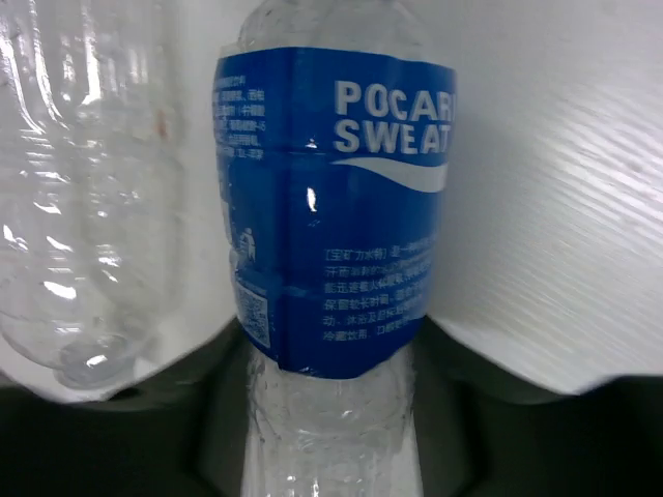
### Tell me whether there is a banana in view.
No, there is no banana in view.

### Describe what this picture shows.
A clear plastic bottle with a blue Pocari Sweat label lies between dark gripper fingers on a pale surface, with another clear plastic bottle to its left.

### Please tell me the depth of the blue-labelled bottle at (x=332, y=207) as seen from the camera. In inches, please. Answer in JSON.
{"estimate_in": 3.4}

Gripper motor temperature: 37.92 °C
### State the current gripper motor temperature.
37.92 °C

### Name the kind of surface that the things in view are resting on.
A smooth, pale grey surface

